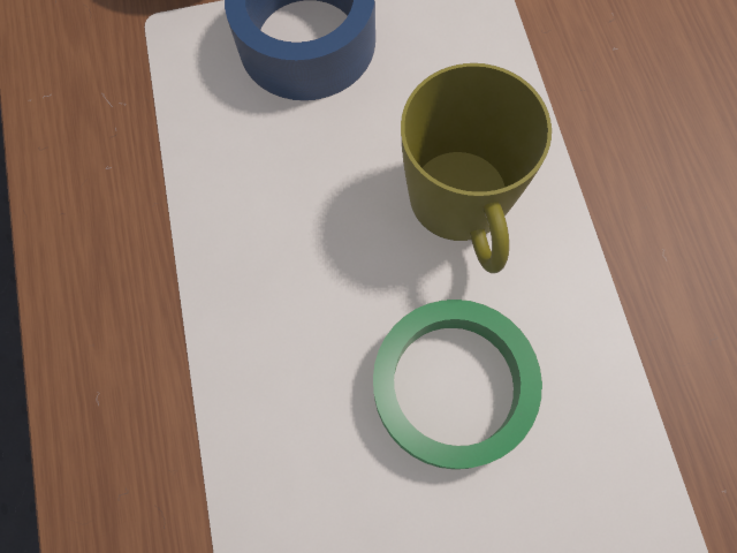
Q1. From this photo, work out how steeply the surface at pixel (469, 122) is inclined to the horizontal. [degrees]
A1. 84°

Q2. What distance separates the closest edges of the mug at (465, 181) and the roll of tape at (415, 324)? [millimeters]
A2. 20 mm

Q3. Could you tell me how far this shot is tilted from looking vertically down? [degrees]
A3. 18°

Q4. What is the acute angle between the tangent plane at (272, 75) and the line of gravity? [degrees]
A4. 0°

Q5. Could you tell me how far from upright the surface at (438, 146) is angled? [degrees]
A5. 7°

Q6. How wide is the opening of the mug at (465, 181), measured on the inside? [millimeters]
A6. 81 mm

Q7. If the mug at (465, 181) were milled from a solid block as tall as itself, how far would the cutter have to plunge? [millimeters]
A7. 88 mm

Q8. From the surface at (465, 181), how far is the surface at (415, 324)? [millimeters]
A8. 117 mm

